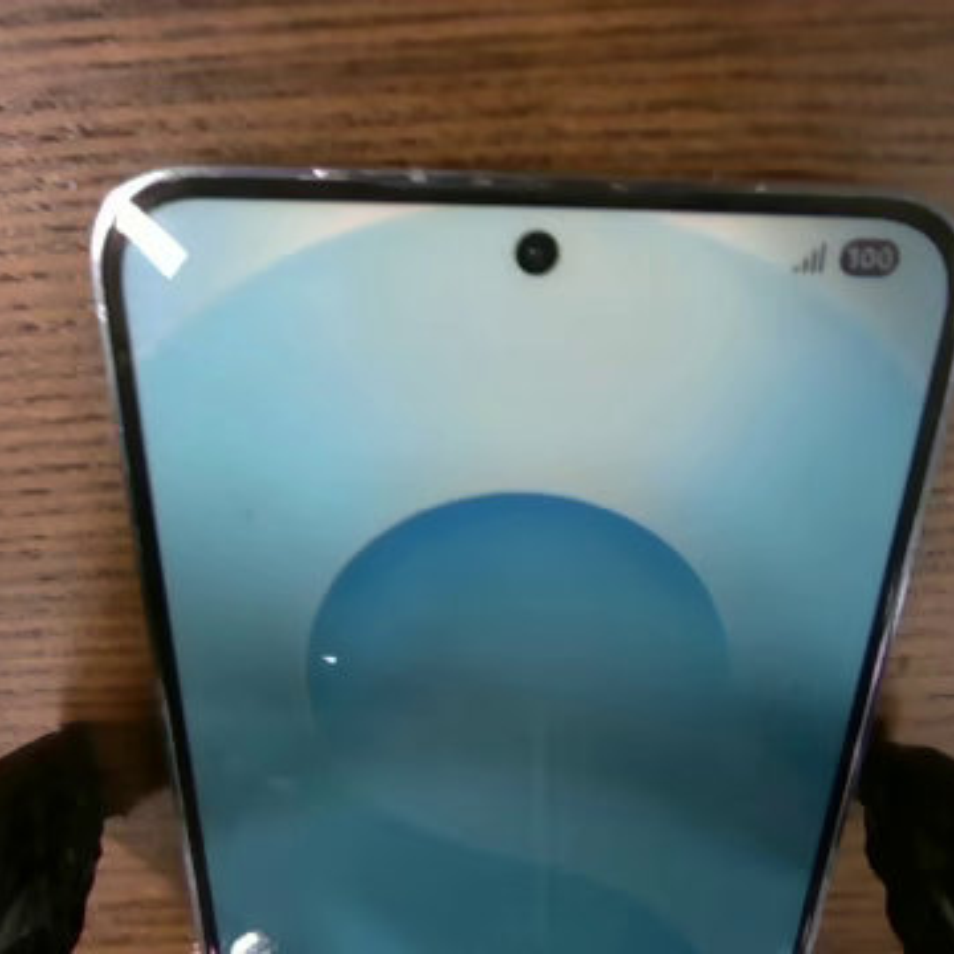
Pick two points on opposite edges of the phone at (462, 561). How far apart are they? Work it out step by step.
Actual span ≈ 7.8 cm
Opposite edges: (141, 561), (907, 561)
Span in pixels = 907 - 141 = 766 px
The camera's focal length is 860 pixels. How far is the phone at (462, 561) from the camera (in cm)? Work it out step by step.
Distance = focal length × actual span / span in pixels = 860 × 7.8 / 766 = 8.8 cm
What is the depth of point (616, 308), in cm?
7.6
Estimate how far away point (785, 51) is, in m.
0.072
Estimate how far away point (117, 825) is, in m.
0.103
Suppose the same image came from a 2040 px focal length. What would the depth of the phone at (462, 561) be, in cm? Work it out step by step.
Distance = focal length × actual span / span in pixels = 2040 × 7.8 / 766 = 20.8 cm
